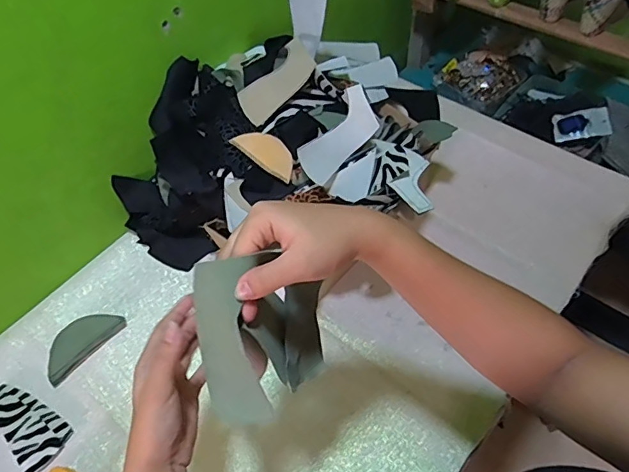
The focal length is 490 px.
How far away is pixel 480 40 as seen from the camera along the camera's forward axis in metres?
1.32

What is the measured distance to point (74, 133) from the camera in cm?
65.0

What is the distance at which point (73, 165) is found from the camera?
670 millimetres

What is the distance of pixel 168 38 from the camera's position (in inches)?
26.82

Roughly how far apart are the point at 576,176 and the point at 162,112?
0.66m

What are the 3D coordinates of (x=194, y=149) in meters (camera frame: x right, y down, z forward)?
(-0.168, -0.120, 0.683)

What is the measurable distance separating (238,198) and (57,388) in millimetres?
349

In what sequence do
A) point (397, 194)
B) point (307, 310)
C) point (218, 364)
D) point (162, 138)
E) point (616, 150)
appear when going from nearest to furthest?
point (218, 364) < point (307, 310) < point (397, 194) < point (162, 138) < point (616, 150)

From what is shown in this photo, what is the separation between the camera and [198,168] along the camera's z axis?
0.68 m

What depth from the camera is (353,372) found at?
653 mm

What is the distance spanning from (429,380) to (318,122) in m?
0.37

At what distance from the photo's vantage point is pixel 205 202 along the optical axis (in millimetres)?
705

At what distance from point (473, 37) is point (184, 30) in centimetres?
91.1

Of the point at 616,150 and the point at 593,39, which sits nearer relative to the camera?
the point at 593,39

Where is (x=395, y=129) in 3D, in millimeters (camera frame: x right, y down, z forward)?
(128, -169, 775)

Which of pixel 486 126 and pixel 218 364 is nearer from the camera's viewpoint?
pixel 218 364

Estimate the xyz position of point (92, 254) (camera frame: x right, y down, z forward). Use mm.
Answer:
(-350, 29, 769)

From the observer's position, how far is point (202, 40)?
725 millimetres

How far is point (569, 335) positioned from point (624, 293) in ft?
3.42

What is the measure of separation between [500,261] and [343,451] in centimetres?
36.4

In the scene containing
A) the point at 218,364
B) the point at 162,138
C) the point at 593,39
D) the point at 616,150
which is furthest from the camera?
the point at 616,150

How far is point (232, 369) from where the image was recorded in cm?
34.1

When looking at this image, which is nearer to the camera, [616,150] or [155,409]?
[155,409]
